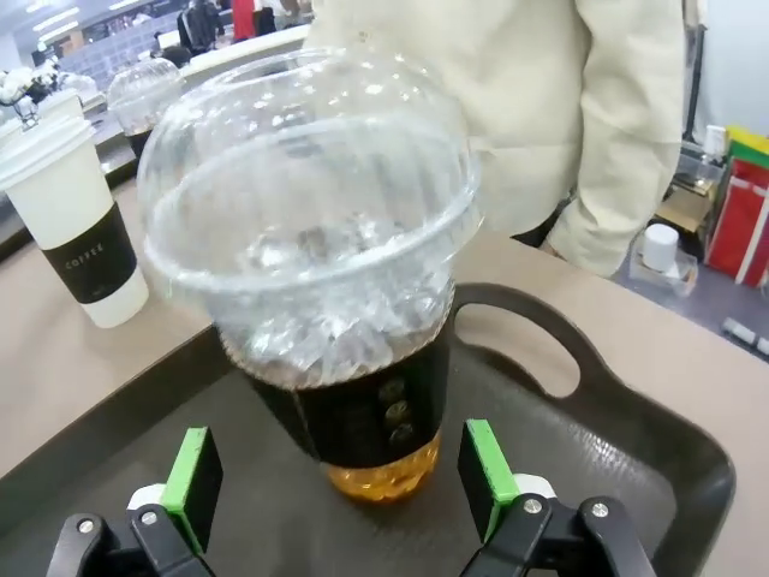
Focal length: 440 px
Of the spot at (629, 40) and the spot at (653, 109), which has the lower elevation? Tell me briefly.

Of the spot at (629, 40) and the spot at (653, 109), the spot at (653, 109) is lower.

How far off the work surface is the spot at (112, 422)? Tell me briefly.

Measured up from the work surface, the spot at (112, 422) is at 1.9 centimetres.

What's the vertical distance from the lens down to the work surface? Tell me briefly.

The camera is 20.2 centimetres above the work surface.

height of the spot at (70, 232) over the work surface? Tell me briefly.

The spot at (70, 232) is 9.5 centimetres above the work surface.

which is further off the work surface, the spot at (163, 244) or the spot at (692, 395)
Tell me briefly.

Of the spot at (163, 244) and the spot at (692, 395), the spot at (163, 244) is higher.

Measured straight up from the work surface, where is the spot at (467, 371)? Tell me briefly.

Relative to the work surface, the height of the spot at (467, 371) is 0.0 centimetres.

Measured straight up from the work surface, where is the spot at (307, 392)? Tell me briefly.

Relative to the work surface, the height of the spot at (307, 392) is 11.2 centimetres.

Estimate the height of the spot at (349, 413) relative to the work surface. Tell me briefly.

The spot at (349, 413) is 9.9 centimetres above the work surface.

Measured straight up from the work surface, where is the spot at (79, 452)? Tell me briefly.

Relative to the work surface, the height of the spot at (79, 452) is 1.7 centimetres.

